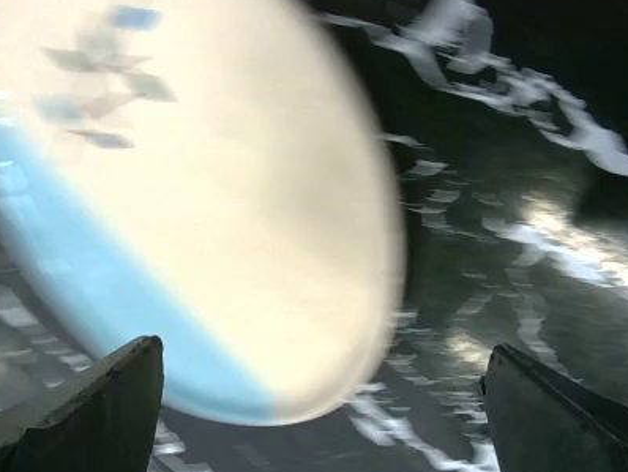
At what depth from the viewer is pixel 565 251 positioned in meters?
0.17

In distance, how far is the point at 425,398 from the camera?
22.7 cm

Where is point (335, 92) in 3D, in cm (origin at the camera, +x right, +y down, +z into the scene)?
(0.7, -4.3, 18.9)

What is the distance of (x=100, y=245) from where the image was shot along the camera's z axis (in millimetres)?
285

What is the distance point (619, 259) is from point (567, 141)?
1.42 inches

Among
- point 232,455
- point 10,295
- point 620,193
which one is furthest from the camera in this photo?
point 10,295

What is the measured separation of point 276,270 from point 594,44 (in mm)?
130

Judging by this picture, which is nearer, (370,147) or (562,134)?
(562,134)

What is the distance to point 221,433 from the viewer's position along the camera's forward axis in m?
0.31

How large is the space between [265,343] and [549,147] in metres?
0.14

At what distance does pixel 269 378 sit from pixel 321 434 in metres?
0.04

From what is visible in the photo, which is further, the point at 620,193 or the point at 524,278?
the point at 524,278

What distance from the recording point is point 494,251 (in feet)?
0.61

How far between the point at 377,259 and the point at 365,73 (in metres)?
0.06

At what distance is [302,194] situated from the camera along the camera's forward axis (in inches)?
8.32

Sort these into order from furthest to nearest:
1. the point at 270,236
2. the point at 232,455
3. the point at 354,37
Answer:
1. the point at 232,455
2. the point at 270,236
3. the point at 354,37

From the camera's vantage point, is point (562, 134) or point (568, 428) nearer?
point (568, 428)

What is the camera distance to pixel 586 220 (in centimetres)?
16.8

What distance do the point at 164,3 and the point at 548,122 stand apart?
0.13 m

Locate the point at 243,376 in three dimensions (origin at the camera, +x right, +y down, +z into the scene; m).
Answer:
(-0.031, 0.062, 0.269)

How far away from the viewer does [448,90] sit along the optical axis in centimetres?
17.4

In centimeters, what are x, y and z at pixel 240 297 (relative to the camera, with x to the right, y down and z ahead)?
(-3.0, 2.5, 25.0)

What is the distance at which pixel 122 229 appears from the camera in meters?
0.27
